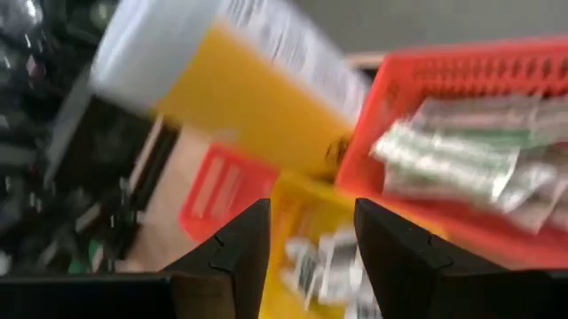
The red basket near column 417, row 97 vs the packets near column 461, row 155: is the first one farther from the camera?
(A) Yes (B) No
(A)
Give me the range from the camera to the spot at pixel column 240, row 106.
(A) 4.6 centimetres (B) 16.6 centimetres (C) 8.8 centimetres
(B)
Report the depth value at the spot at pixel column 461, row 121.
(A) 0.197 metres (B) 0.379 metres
(A)
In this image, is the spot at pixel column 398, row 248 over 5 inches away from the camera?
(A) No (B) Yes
(A)
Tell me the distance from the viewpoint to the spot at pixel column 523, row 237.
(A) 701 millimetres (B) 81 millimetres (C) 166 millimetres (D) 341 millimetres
(C)
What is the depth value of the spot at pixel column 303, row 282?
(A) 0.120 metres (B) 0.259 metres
(B)
